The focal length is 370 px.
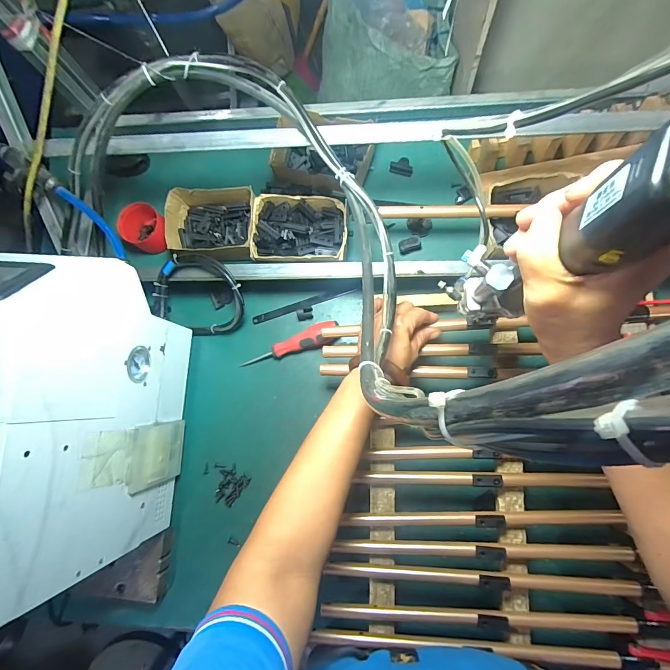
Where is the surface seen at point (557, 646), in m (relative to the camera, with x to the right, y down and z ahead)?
(0.274, 0.384, 0.417)

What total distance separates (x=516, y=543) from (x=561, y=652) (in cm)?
13.4

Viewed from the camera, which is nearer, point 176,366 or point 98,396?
point 98,396

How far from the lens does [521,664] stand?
0.37 metres

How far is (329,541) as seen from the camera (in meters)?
0.34

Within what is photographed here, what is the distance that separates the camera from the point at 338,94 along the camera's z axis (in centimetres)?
86.7

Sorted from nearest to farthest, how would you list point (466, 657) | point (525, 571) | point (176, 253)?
point (466, 657) < point (525, 571) < point (176, 253)

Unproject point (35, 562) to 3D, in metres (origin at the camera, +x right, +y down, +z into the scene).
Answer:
(-0.267, 0.204, 0.323)

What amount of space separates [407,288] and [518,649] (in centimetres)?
49.3

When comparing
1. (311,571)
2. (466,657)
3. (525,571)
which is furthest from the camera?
(525,571)

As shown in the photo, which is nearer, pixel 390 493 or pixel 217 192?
pixel 390 493

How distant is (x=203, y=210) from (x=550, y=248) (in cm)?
55.2

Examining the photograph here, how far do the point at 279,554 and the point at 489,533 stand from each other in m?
0.31

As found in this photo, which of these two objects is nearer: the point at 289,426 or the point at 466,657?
the point at 466,657

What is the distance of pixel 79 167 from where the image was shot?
519mm

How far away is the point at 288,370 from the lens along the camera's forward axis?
568 millimetres

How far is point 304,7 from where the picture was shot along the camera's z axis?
159.1 cm

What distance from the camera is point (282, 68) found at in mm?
1475

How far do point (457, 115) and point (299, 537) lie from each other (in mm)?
631

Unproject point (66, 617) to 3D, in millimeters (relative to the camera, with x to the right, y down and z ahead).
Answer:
(-429, 453, 570)

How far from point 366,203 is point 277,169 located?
22.3cm

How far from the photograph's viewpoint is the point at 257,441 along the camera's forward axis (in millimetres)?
562

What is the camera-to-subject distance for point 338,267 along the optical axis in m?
0.56
